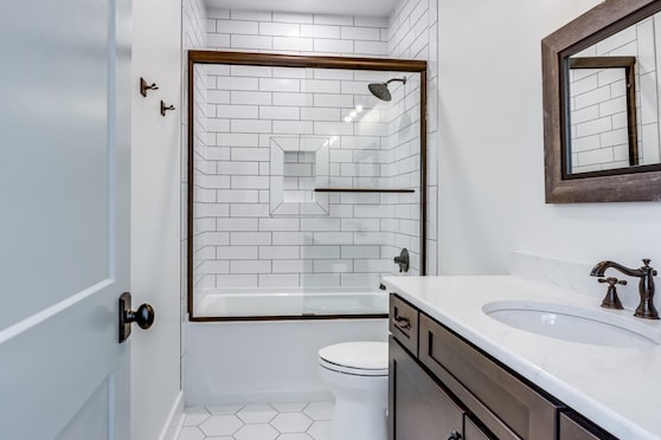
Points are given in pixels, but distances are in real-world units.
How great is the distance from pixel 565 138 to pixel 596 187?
0.22 metres

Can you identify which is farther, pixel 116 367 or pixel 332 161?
pixel 332 161

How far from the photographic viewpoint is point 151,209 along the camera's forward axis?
1.67m

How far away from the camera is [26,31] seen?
0.53m

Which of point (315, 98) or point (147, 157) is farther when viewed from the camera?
point (315, 98)

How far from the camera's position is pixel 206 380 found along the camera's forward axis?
2451 millimetres

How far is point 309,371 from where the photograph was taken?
2.54 metres

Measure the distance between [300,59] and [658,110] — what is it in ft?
6.38

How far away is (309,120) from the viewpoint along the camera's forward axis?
2.97m

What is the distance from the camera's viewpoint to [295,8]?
3.27 metres

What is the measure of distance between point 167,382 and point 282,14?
9.17 feet

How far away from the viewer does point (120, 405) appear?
87cm

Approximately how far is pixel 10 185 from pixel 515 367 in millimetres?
840

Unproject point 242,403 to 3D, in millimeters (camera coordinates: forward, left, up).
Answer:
(2470, 526, -1097)

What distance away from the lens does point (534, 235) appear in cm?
159

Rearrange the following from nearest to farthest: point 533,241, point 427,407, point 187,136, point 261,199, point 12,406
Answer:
1. point 12,406
2. point 427,407
3. point 533,241
4. point 187,136
5. point 261,199

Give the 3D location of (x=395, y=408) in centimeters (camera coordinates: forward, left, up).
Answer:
(149, -23, -68)

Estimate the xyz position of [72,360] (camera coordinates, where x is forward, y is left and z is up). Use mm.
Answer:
(651, 407, -222)

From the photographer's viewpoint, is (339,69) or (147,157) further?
(339,69)

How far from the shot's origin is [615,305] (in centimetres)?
115

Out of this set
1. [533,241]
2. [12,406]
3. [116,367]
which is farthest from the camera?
[533,241]

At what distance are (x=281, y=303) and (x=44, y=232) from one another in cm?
266

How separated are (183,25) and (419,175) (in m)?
1.62
